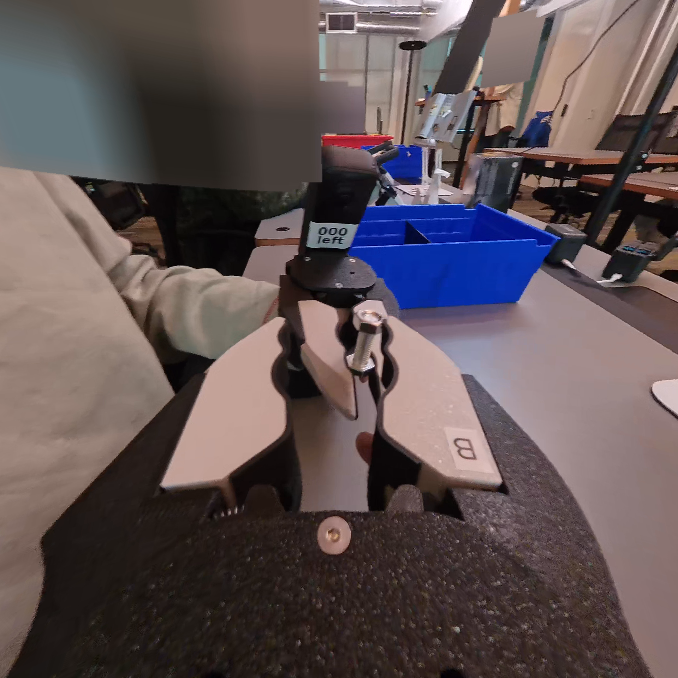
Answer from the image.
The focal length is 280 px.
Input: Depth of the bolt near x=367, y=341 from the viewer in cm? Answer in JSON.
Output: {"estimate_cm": 15.0}
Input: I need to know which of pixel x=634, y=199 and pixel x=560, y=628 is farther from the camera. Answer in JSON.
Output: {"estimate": "pixel x=634, y=199"}
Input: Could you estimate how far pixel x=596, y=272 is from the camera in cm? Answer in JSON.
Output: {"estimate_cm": 53.2}
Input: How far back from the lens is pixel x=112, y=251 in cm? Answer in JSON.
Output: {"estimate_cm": 29.4}
